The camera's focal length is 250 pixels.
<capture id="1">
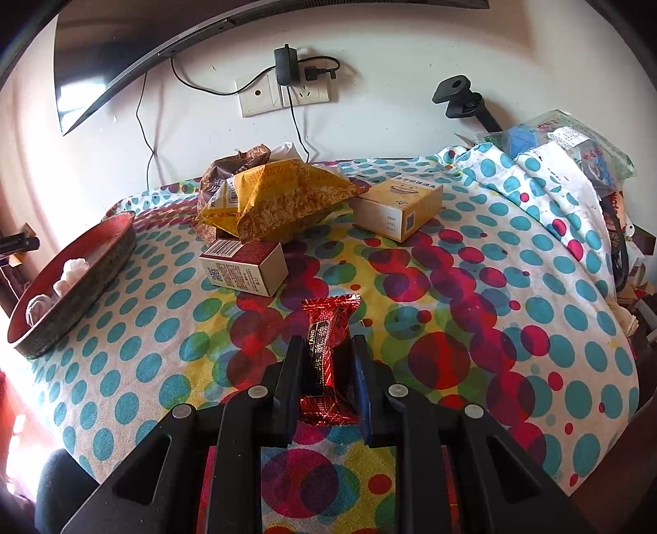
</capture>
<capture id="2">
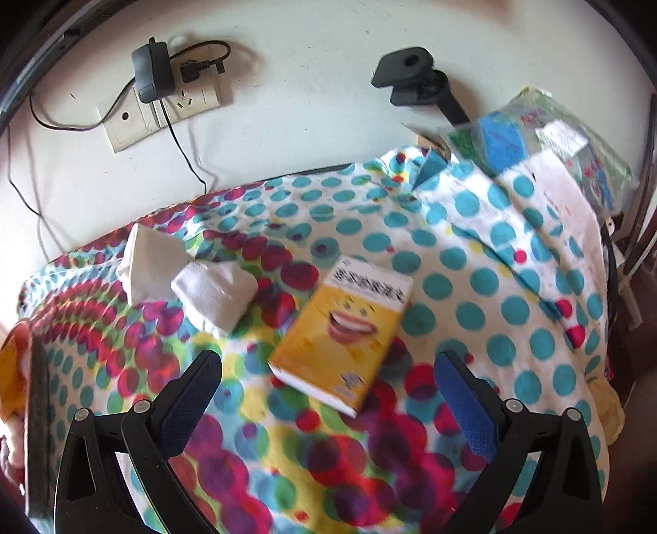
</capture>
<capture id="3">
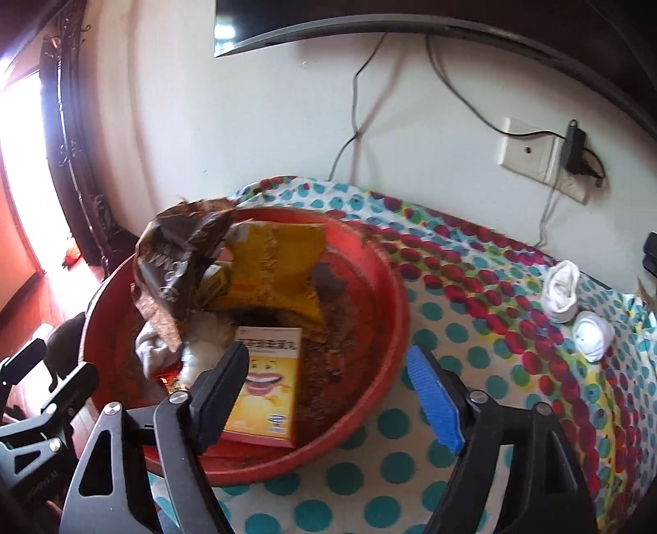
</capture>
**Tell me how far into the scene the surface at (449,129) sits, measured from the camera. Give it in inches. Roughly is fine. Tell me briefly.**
13 inches, roughly.

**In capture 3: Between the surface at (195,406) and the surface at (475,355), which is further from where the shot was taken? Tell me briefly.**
the surface at (475,355)

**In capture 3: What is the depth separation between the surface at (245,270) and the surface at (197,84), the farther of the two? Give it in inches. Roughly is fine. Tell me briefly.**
Around 11 inches deeper.

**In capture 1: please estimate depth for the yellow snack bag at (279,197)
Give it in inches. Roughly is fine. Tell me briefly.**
7 inches.

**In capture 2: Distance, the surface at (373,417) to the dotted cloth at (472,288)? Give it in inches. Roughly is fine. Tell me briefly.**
They're about 5 inches apart.

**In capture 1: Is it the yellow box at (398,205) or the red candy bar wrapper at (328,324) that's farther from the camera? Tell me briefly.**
That would be the yellow box.

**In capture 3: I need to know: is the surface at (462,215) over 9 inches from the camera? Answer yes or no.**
Yes.

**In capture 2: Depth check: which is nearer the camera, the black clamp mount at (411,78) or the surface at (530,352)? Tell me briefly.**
The surface at (530,352) sits closer.

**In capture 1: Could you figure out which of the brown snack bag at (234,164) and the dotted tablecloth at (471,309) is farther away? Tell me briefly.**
The brown snack bag, it's more distant.

